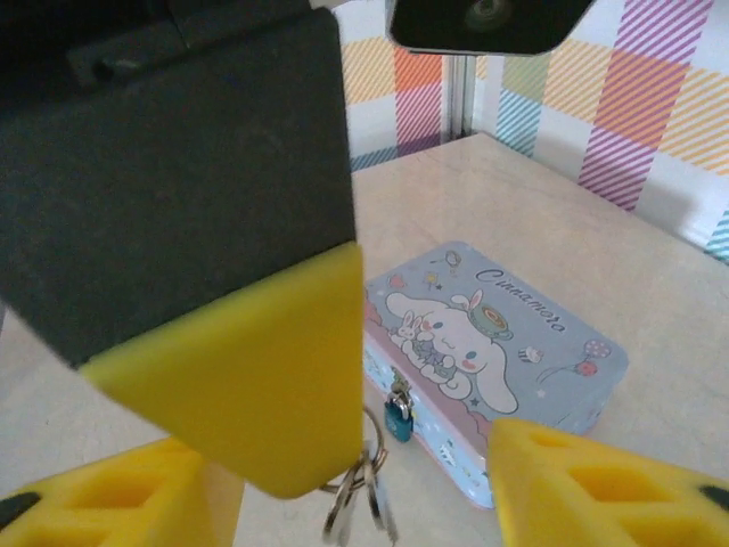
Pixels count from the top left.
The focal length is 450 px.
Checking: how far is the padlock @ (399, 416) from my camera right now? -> about 328mm
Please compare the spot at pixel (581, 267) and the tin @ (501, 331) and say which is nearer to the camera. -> the tin @ (501, 331)
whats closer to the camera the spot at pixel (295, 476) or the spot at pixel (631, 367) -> the spot at pixel (295, 476)
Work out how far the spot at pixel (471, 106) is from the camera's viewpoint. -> about 751mm
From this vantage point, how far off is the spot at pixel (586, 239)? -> about 503mm
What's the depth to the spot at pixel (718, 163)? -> about 438mm
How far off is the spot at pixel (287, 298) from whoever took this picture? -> about 53mm
